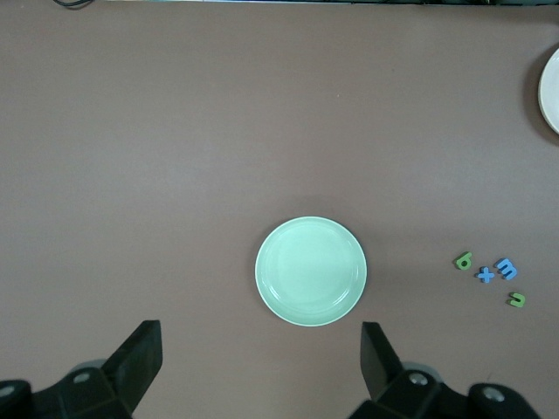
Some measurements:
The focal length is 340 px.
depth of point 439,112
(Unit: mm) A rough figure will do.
approx. 617mm
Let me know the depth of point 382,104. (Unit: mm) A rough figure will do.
approx. 618mm
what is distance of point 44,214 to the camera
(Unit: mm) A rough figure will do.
approx. 631mm
